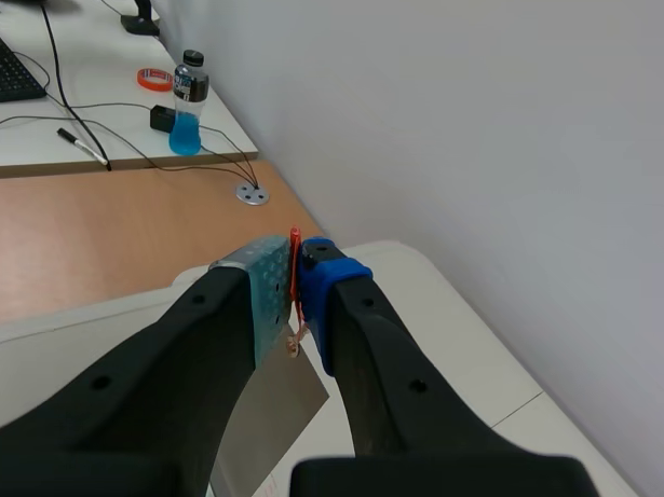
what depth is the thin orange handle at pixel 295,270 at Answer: 12.8cm
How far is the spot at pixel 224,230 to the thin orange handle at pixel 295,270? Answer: 74.1cm
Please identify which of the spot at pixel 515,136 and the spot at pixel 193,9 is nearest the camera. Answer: the spot at pixel 515,136
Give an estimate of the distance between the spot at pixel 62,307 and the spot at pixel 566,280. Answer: 70.5cm
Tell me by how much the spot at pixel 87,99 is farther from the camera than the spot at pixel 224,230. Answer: 14.6cm
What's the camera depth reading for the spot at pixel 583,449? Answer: 46.0cm
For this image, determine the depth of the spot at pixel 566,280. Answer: 53.2cm
